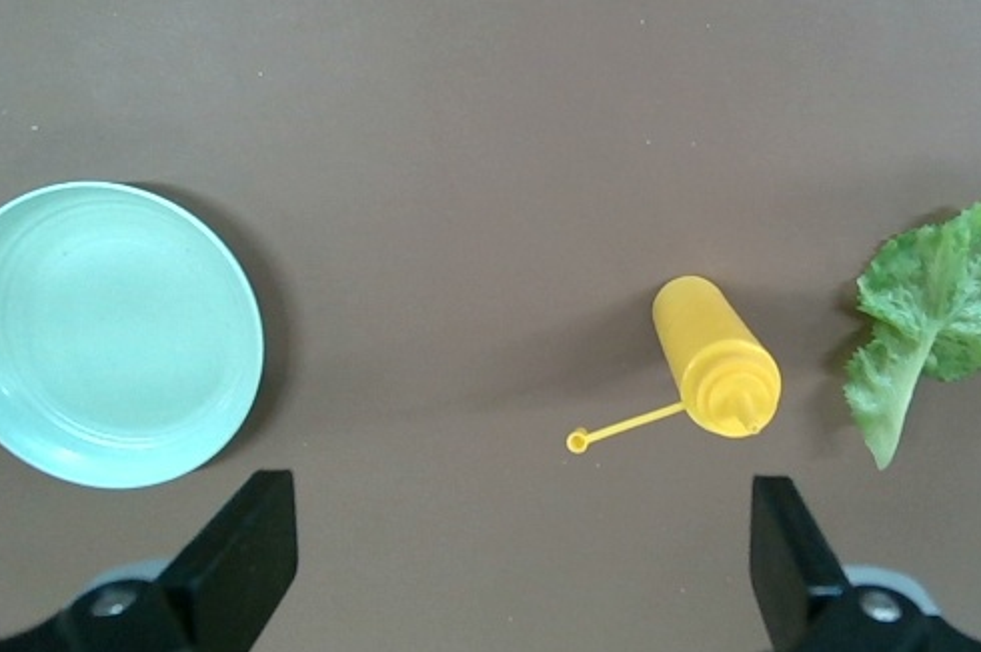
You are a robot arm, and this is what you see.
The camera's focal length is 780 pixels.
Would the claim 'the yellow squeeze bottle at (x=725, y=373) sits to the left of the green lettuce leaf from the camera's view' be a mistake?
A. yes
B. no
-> B.
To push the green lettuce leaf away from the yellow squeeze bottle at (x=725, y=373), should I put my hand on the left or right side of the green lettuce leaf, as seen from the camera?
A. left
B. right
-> A.
